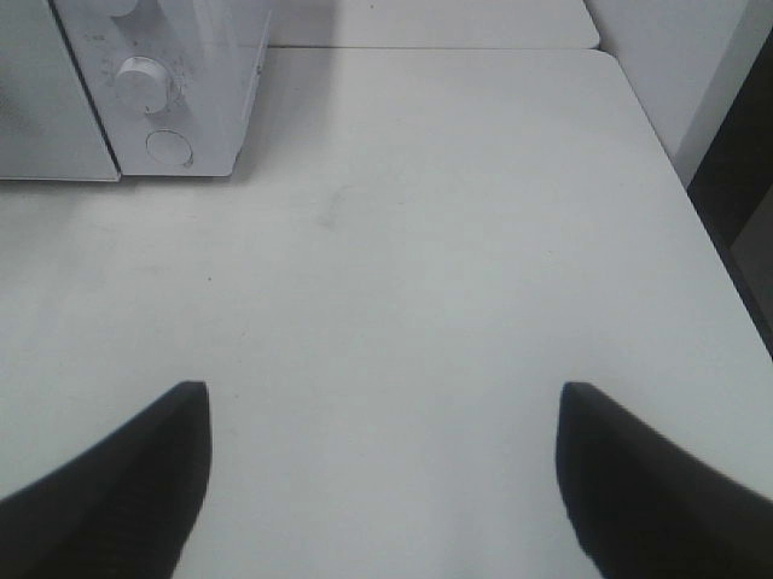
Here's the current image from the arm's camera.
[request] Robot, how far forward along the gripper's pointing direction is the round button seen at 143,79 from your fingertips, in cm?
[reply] 34.8
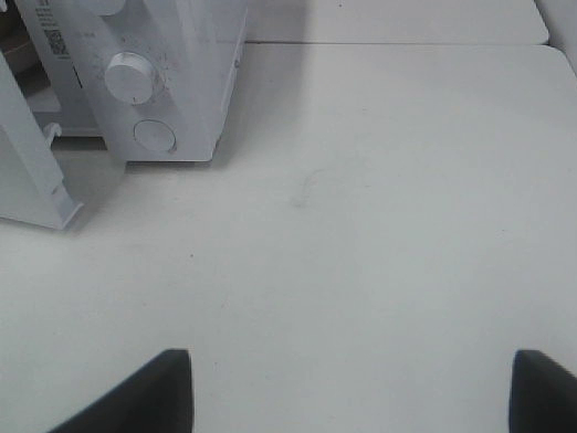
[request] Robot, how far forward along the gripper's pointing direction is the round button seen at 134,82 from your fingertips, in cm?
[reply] 35.1
